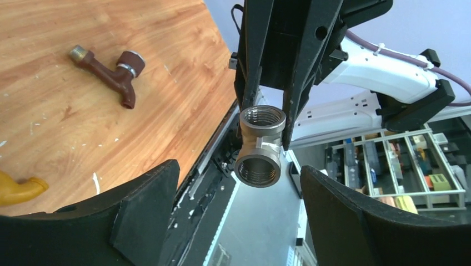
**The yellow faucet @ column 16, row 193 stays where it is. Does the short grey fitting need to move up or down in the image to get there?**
down

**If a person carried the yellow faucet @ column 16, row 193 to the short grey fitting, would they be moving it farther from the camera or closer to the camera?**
closer

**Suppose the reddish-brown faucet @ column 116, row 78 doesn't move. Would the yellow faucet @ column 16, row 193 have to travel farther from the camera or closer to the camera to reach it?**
farther

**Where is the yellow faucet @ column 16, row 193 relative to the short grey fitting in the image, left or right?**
left

